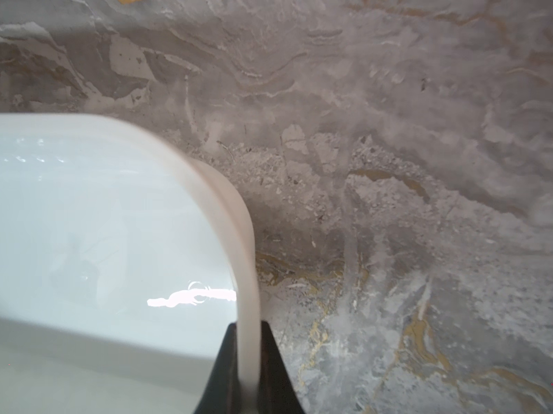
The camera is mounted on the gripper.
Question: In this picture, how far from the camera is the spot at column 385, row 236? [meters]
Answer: 0.131

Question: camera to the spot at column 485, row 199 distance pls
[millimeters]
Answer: 126

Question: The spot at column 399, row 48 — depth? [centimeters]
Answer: 12.3

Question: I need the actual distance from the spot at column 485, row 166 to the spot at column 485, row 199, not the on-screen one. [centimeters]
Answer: 1.5

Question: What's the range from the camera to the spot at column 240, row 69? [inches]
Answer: 5.1

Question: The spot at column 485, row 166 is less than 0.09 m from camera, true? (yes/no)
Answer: No.

